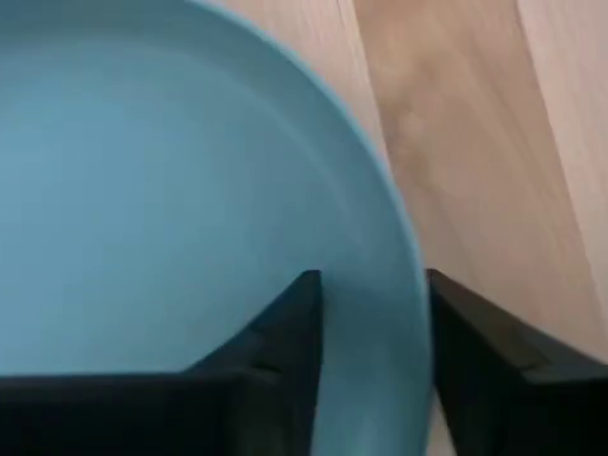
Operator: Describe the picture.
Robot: A close, slightly blurry view shows part of a round blue plate on a wooden surface, with dark gripper fingers at its edge.
Operator: What is the direct line distance between the plate seen at (110, 190) and the spot at pixel (527, 355)? I need it in meters.
Robot: about 0.111m
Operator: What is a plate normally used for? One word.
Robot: Eating
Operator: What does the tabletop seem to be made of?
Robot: It seems to be made of light-coloured wood.
Operator: What is the distance between the camera and the plate seen at (110, 190)? I need it in meters.
Robot: about 0.120m
Operator: Work out which of the spot at pixel (527, 355) and the spot at pixel (309, 407) is closer to the camera.
Robot: the spot at pixel (527, 355)
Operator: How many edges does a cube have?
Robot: Twelve edges
